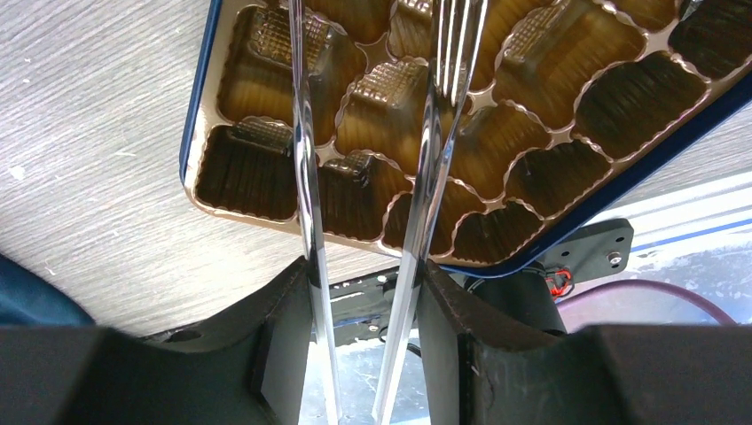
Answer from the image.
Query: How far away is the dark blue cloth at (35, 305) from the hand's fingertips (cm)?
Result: Approximately 29.5 cm
